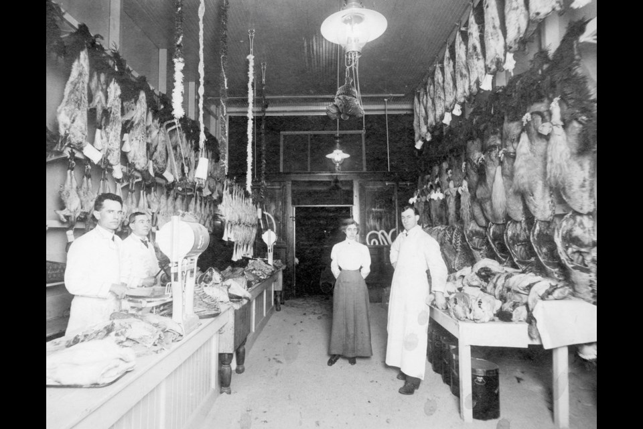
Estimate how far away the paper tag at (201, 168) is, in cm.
389.5
